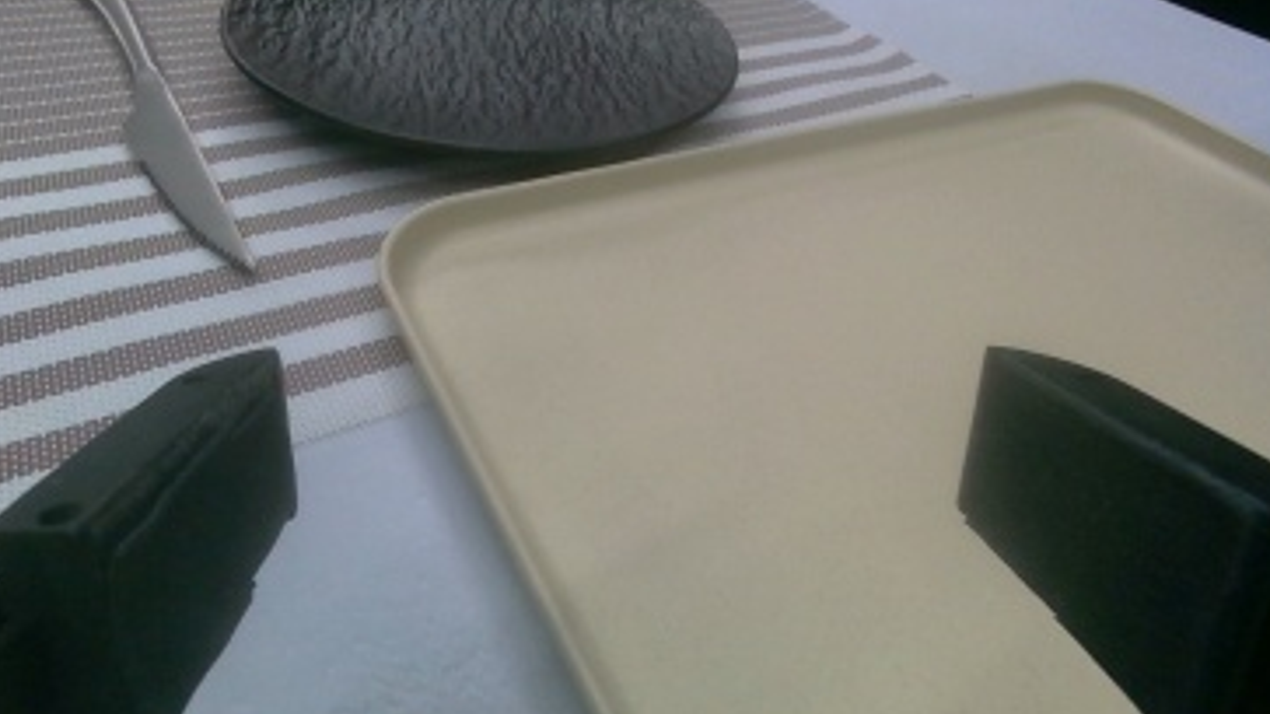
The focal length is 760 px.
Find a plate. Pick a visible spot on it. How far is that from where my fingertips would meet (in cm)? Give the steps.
Where the fingertips would meet: pixel (617, 383), depth ≈ 11.4 cm
Plate: pixel (481, 33), depth ≈ 33.7 cm
Forward = object depth - fingertip depth = 33.7 - 11.4 = 22.3 cm
Right of the fingertips ≈ -4.2 cm
Down from the fingertips ≈ -14.1 cm
Total distance = sqrt(forward^2 + right^2 + down^2) = sqrt(22.3^2 + (-4.2)^2 + (-14.1)^2) = 26.7 cm
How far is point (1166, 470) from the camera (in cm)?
6.8
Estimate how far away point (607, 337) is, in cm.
21.9
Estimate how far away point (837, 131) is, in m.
0.30
